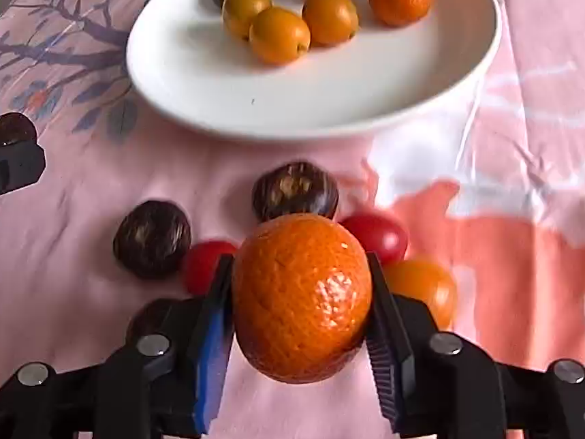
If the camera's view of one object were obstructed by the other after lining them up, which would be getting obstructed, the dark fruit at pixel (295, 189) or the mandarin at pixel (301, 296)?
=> The dark fruit
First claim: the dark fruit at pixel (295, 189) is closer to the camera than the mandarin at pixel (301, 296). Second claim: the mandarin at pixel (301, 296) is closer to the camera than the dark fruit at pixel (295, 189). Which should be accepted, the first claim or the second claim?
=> The second claim
